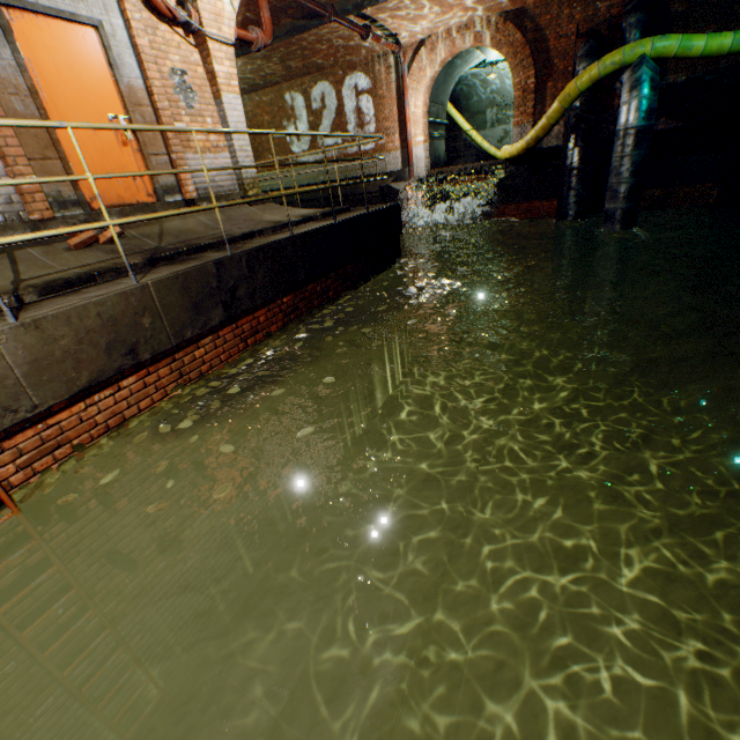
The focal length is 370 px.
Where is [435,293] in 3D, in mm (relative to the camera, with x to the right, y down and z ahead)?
(2538, -2987, 14375)

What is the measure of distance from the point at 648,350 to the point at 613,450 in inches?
175

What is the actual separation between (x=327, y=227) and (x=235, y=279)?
2.24 m

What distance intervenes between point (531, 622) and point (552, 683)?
73 centimetres

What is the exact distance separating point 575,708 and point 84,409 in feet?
20.9

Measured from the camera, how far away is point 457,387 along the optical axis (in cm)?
1033

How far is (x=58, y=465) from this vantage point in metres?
3.14

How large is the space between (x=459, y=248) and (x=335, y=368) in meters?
8.52

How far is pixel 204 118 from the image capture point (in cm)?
647

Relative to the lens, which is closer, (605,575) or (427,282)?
(605,575)

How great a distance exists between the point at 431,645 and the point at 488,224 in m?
11.6

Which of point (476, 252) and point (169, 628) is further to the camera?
point (476, 252)

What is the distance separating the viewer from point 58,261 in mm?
4297

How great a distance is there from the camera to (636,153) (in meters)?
7.64

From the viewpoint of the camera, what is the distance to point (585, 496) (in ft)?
22.7

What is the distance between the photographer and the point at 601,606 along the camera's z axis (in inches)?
213

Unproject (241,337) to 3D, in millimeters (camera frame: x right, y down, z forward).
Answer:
(-1670, -427, 4793)

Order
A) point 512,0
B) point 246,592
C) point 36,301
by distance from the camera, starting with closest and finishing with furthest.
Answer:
point 36,301 < point 246,592 < point 512,0

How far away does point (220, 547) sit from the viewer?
484 centimetres

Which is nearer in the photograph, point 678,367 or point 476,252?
point 678,367

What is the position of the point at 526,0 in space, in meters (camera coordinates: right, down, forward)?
(4.57, -10.76, 10.78)

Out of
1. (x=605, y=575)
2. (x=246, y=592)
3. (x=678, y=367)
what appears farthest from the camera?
(x=678, y=367)

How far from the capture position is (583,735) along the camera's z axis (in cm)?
425
